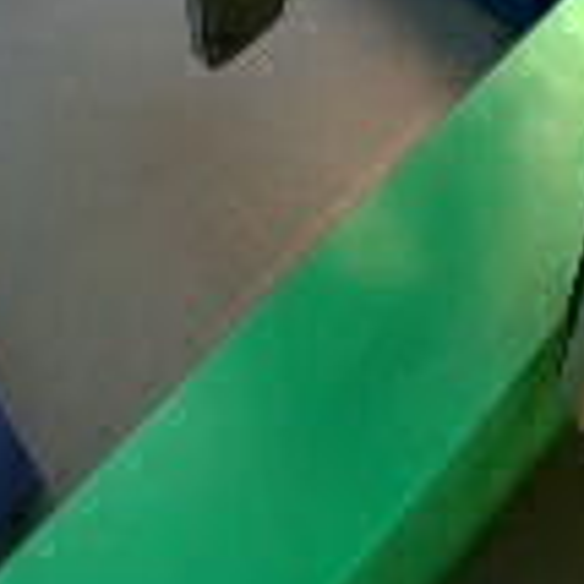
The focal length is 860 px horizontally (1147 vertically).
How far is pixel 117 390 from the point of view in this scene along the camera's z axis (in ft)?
0.601

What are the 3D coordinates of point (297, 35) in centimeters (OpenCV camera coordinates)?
(0.2, -5.1, 22.8)

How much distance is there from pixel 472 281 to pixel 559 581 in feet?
0.154

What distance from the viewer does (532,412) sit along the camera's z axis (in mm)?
144

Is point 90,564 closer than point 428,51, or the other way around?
point 90,564

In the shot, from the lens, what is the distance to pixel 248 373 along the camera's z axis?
0.137 m

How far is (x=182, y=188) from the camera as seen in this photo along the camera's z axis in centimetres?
20.8

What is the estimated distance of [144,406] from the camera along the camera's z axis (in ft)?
0.592

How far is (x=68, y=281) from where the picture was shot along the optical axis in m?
0.199

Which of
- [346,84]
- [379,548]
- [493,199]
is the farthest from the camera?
[346,84]

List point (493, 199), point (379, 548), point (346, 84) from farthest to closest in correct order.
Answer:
1. point (346, 84)
2. point (493, 199)
3. point (379, 548)

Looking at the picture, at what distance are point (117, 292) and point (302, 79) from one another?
6.4 cm

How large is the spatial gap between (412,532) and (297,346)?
1.13 inches

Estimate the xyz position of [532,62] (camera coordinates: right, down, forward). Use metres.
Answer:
(0.045, -0.032, 0.160)

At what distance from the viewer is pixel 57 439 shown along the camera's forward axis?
0.589 ft

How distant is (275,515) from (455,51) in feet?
0.412

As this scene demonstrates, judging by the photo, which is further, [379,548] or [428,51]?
[428,51]

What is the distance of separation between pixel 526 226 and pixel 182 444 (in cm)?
6.3

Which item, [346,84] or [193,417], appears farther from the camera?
[346,84]

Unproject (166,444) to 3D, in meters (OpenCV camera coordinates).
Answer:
(-0.019, 0.018, 0.133)

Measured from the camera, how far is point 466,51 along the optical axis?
0.717 feet

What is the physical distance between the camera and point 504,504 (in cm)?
15.9

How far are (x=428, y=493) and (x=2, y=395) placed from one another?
102 millimetres
